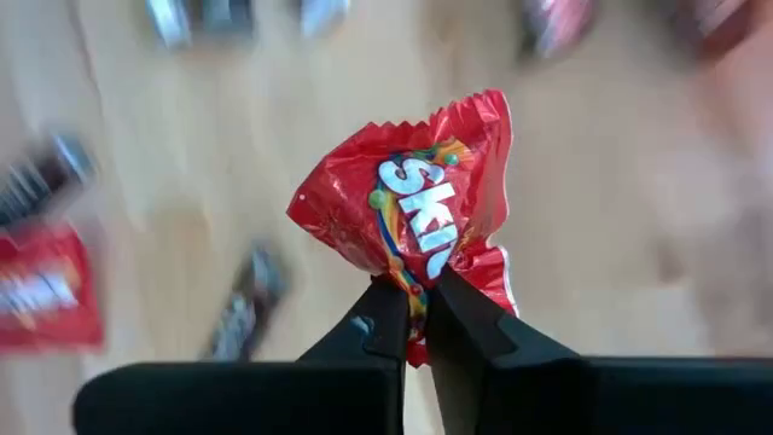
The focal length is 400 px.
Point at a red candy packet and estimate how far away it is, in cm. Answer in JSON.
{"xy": [50, 314], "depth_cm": 20.8}
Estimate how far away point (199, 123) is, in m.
0.213
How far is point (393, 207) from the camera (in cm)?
9.1
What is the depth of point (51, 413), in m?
0.217
